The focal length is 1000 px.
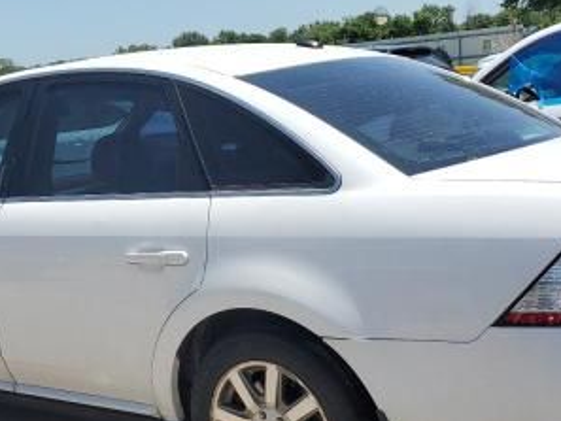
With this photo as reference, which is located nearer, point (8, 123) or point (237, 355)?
point (237, 355)

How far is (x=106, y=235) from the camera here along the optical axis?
361cm

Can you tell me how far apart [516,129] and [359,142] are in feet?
2.70

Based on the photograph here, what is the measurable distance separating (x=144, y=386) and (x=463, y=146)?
143 cm

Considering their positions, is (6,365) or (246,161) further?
(6,365)

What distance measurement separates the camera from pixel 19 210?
396 cm

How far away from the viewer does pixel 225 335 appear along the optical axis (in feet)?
11.0

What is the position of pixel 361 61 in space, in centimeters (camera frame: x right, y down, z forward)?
(32, -59, 406)

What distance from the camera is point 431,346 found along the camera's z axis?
2.86m

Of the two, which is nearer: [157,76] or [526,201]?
[526,201]

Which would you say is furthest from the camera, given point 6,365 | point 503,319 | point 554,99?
point 554,99

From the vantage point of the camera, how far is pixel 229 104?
3509 millimetres

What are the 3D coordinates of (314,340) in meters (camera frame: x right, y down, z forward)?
(0.11, 0.41, 3.13)

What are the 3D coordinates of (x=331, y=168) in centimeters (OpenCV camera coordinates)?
(16, -13, 318)

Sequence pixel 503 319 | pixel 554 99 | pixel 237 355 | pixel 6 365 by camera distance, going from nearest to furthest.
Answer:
pixel 503 319 < pixel 237 355 < pixel 6 365 < pixel 554 99

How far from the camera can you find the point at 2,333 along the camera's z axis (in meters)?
4.00

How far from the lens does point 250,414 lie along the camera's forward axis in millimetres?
3317

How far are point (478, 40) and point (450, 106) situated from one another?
96.4 ft

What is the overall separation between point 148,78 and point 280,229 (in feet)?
3.17

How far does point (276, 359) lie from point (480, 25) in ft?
156

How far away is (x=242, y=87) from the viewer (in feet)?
11.6

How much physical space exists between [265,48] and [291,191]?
1.13 meters

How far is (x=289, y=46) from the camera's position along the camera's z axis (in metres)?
4.27
